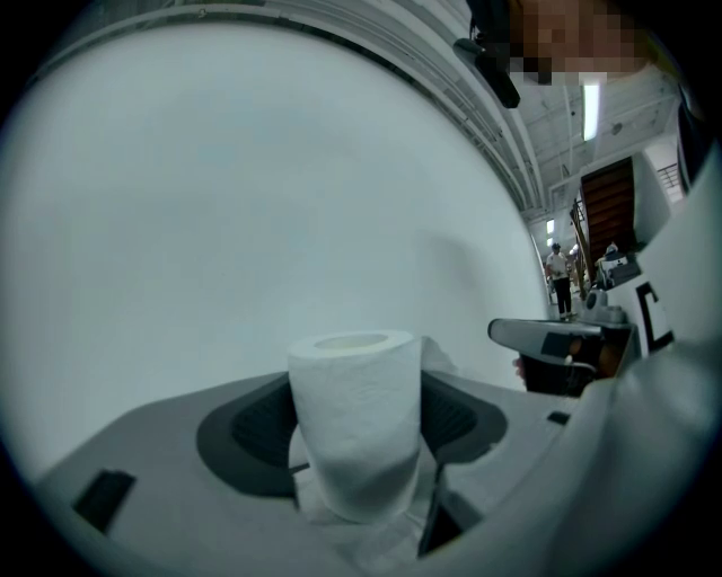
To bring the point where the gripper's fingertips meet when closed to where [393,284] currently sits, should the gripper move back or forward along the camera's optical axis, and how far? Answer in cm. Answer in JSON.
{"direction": "forward", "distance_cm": 8.3}

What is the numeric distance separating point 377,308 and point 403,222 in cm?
13.2

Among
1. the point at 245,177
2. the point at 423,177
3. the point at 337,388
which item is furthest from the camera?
the point at 423,177

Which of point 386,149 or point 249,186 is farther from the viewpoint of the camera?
point 386,149

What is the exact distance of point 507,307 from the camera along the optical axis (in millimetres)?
395

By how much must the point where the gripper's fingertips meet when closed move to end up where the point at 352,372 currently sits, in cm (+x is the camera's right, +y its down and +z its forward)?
(-1.1, -2.3, -5.2)

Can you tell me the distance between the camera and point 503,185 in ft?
4.751

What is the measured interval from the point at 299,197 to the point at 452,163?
1.822 feet

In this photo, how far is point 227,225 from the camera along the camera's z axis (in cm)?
11.6

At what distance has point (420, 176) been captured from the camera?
28.9cm

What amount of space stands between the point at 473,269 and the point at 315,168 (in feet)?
1.103

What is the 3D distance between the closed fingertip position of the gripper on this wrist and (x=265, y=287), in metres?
0.101

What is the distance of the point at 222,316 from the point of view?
10.5 cm

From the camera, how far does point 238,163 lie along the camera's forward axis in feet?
0.410

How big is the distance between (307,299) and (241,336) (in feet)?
0.196

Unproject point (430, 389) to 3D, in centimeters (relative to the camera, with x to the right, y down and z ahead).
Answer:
(3.1, 4.4, 6.6)

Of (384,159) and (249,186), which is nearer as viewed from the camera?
(249,186)

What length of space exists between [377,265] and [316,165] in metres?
0.140

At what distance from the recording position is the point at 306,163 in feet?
0.540

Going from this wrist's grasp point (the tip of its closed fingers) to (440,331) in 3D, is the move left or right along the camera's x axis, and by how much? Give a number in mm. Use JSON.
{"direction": "right", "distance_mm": 103}

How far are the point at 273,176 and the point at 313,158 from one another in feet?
0.196

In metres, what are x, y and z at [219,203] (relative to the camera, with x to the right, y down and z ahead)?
(-0.122, -0.075, 0.113)

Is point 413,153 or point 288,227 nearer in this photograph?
point 288,227

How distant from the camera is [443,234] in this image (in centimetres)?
27.9

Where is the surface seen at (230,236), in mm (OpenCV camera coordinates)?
(-106, -44, 116)

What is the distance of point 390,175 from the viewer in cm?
23.9

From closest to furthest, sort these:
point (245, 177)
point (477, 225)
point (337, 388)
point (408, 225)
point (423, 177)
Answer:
point (337, 388) < point (245, 177) < point (408, 225) < point (423, 177) < point (477, 225)
